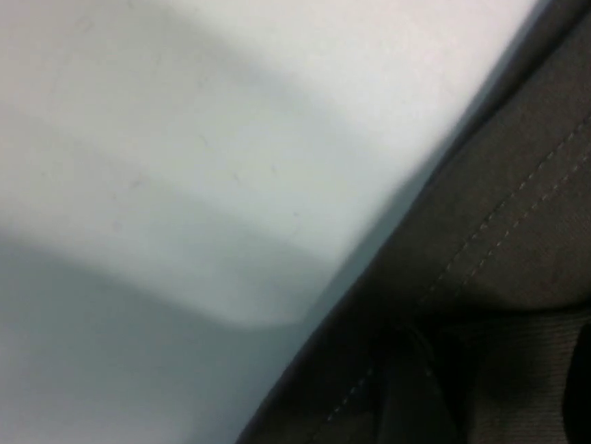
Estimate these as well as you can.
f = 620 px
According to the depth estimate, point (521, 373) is 12.6 centimeters from the camera.
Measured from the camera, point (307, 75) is 10.9 centimeters away.
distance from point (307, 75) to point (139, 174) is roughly 3.4 centimeters
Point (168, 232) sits 10.8 centimeters from the camera.
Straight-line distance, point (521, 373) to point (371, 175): 5.1 centimeters.
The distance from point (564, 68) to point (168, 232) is 7.9 centimeters.
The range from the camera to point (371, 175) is 11.8 centimeters.
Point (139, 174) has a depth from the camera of 10.3 centimeters.
